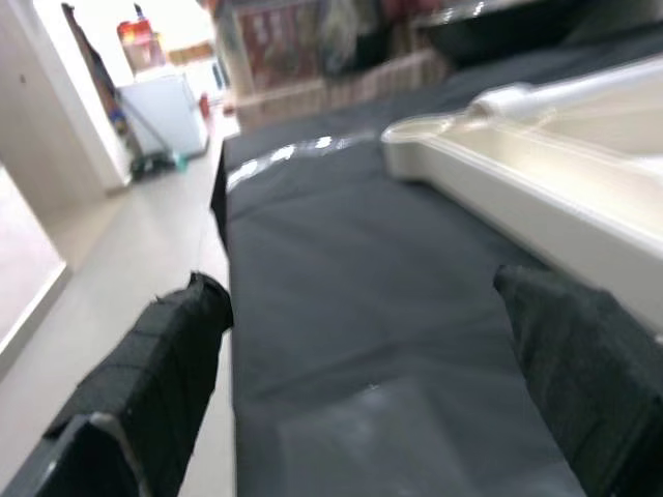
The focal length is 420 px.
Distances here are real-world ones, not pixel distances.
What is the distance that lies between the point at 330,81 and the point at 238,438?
3.189 feet

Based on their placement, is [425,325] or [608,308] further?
[425,325]

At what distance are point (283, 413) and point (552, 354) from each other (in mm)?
113

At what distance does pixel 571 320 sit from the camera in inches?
2.96

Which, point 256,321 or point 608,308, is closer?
point 608,308

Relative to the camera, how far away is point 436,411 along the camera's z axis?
5.95 inches

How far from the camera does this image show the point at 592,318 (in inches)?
2.80

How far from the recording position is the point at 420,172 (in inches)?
13.16

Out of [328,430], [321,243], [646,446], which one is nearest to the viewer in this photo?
[646,446]

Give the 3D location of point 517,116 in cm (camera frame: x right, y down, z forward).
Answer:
(12.8, -9.6, 30.7)

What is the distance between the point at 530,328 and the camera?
0.293ft

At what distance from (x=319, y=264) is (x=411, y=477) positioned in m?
0.145

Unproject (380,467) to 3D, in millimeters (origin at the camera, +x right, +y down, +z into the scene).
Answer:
(13, 70, 136)

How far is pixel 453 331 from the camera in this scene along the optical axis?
0.185 metres

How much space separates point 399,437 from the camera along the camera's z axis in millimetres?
145

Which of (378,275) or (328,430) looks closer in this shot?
(328,430)

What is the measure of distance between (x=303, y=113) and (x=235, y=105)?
16.0cm

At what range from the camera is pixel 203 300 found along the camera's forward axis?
89 mm

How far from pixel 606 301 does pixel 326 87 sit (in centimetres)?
102.3

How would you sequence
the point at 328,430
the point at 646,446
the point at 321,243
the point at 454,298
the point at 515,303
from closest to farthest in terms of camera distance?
the point at 646,446 → the point at 515,303 → the point at 328,430 → the point at 454,298 → the point at 321,243

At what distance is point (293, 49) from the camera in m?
1.000

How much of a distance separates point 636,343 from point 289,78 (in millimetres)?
1066

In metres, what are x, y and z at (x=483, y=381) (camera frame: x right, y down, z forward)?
(0.053, 0.050, 0.159)
